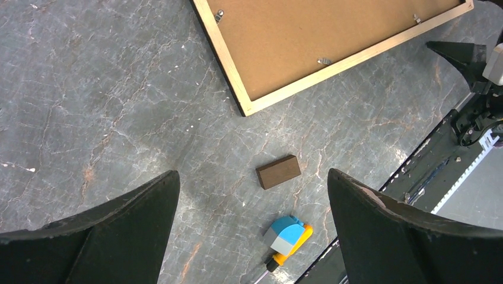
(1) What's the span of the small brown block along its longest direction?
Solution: Approximately 0.061 m.
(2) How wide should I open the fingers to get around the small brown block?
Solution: I'd put it at 0.032 m.
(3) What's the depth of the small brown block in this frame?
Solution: That's 0.364 m.
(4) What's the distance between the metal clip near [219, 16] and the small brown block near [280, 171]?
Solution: About 0.220 m, straight-line.
